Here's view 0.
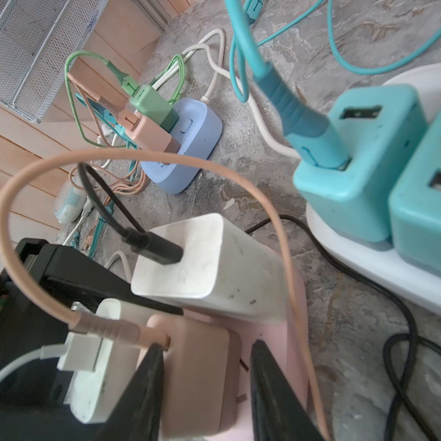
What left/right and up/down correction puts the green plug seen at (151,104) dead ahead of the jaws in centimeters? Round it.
5 centimetres to the left, 7 centimetres up

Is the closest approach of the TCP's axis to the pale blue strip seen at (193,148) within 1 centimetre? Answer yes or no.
no

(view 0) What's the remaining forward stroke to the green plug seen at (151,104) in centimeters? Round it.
23 centimetres

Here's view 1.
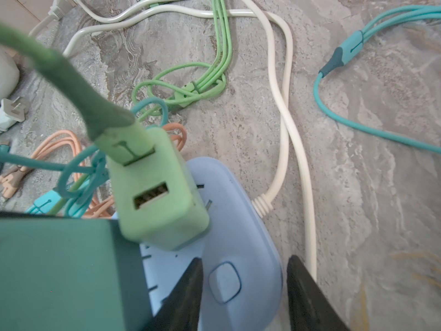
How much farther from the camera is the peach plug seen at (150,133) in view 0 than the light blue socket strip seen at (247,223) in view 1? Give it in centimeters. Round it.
14 centimetres

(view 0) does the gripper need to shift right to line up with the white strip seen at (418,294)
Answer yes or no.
yes

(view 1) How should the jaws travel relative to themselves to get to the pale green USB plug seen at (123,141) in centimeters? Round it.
4 centimetres to the left, 7 centimetres up, 1 centimetre back

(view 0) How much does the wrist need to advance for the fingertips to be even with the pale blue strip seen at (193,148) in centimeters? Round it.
19 centimetres

